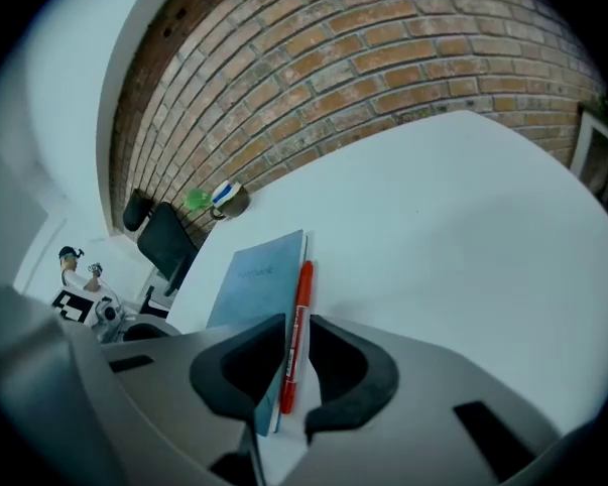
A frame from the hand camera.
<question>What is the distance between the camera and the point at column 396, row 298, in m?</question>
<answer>approx. 0.105 meters</answer>
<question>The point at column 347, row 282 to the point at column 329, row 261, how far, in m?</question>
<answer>approx. 0.033 meters</answer>
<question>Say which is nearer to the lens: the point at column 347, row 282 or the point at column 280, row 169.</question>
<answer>the point at column 347, row 282</answer>
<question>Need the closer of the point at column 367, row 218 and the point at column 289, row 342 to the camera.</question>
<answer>the point at column 289, row 342</answer>
